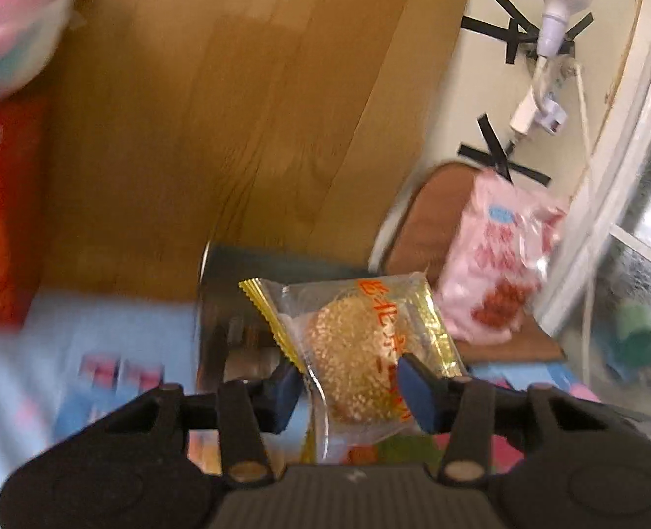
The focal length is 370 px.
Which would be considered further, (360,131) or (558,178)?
(558,178)

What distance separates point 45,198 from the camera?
29.4 centimetres

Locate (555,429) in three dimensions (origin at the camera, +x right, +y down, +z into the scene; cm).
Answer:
(5.1, 3.7, 6.4)

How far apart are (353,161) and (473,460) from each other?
369 mm

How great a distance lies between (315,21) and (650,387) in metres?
0.777

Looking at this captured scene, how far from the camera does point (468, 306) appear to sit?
1.493 feet

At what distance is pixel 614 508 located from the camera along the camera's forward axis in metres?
0.036

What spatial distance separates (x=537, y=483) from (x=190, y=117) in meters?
0.367

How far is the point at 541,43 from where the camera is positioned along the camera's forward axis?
307 millimetres

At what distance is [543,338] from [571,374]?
95 millimetres

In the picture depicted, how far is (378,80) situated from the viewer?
1.137ft

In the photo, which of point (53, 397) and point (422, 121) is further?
point (422, 121)

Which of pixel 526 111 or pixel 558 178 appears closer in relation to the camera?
pixel 526 111

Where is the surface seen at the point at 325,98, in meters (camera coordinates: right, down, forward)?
(-0.002, -0.168, 0.345)

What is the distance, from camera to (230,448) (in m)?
0.066

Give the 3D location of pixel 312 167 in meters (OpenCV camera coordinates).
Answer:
(-0.015, -0.105, 0.386)

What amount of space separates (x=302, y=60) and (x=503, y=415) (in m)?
0.342

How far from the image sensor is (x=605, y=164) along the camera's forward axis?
522 mm

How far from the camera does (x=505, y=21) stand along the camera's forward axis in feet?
1.195

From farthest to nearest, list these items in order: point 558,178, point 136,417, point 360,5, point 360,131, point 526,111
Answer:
point 558,178, point 526,111, point 360,131, point 360,5, point 136,417

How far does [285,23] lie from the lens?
0.292 m

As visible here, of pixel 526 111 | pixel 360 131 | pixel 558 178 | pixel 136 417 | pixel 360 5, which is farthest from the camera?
pixel 558 178

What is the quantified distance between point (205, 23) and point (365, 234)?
12.49 inches
